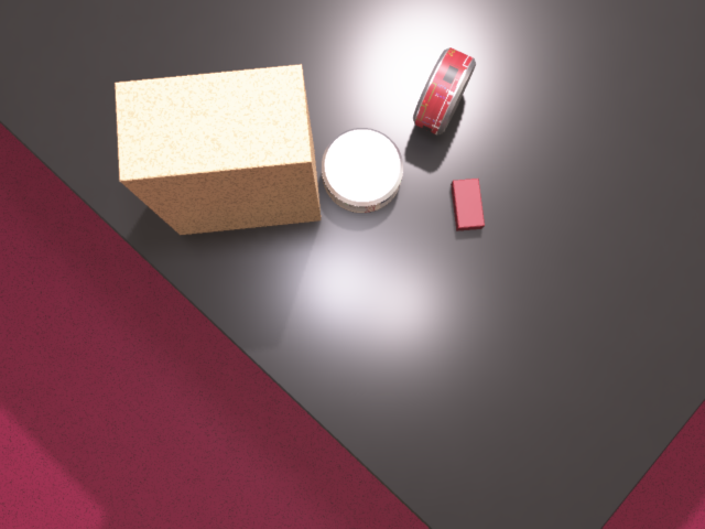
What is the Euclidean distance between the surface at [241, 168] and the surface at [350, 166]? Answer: approx. 19 cm
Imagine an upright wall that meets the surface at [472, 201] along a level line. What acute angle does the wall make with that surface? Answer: approx. 90°
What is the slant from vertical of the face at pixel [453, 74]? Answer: approx. 89°
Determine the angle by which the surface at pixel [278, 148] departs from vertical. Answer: approx. 90°
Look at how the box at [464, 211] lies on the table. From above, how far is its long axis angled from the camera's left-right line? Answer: approx. 85°
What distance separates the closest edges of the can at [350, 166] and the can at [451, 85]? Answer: approx. 3 cm
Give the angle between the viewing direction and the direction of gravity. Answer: approx. 10°
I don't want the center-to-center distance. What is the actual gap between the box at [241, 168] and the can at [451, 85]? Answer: approx. 11 cm
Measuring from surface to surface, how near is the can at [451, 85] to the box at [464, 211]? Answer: approx. 5 cm
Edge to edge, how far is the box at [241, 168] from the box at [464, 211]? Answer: approx. 14 cm
